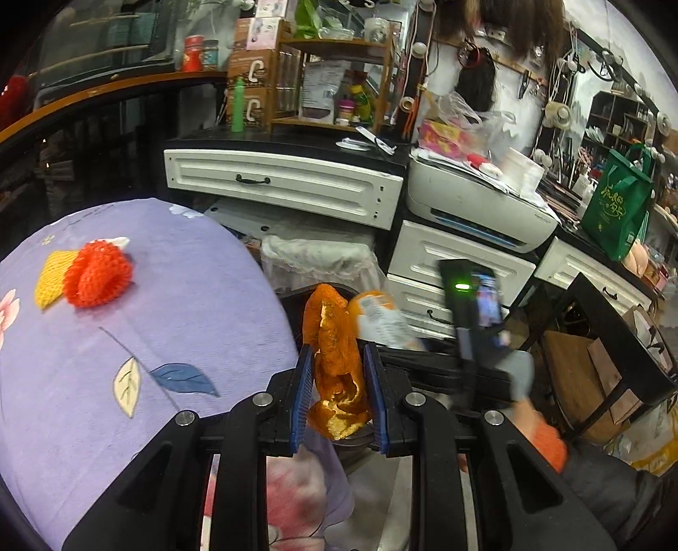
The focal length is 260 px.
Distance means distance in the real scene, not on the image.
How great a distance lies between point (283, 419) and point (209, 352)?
0.137 metres

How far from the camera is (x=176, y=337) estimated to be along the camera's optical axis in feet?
0.598

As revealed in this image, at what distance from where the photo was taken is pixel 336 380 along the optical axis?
0.107 metres

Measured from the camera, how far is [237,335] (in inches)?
7.73

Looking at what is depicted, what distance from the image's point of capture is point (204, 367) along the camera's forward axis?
16.9 cm

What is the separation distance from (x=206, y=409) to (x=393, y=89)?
3.112ft

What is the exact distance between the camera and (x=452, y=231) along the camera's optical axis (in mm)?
621

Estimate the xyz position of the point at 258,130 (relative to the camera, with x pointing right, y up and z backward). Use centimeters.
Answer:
(-26.7, 50.7, -71.9)

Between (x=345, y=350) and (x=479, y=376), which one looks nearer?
(x=345, y=350)

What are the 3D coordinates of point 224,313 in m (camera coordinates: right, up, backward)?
(-0.101, -0.025, -0.210)

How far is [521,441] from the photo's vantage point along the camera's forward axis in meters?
0.051

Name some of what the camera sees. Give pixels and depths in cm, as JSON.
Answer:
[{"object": "curled orange fruit peel", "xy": [334, 373], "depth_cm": 10.5}]

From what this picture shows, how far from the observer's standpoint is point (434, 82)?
0.664 meters

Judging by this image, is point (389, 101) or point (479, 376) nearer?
point (479, 376)

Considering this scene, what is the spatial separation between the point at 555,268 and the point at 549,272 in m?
0.024

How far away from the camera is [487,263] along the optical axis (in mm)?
637

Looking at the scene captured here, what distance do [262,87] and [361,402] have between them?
99.4 centimetres

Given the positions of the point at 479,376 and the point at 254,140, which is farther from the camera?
the point at 254,140
